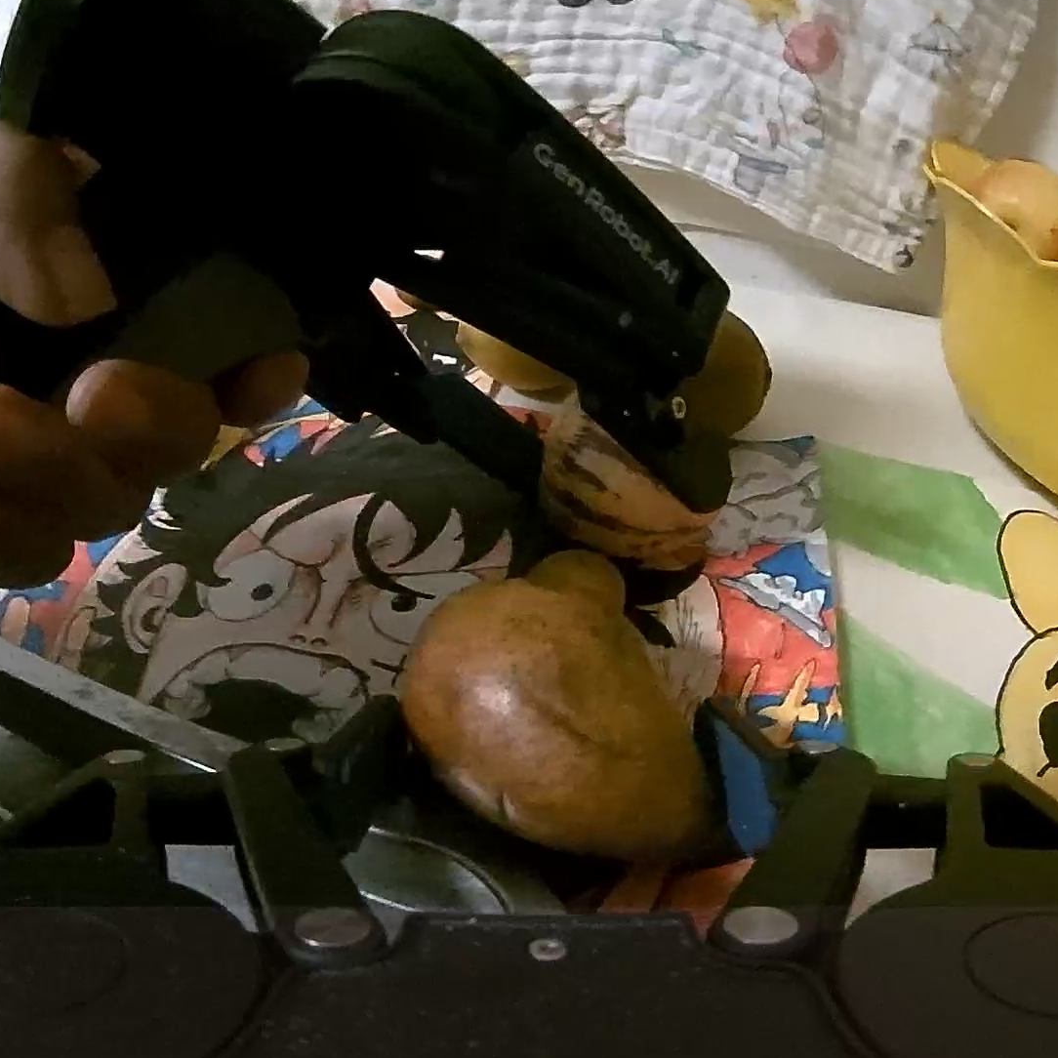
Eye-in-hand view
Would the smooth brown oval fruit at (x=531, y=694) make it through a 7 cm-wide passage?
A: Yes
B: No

A

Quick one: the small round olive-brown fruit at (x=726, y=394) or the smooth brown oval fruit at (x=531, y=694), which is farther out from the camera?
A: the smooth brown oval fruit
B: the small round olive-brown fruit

B

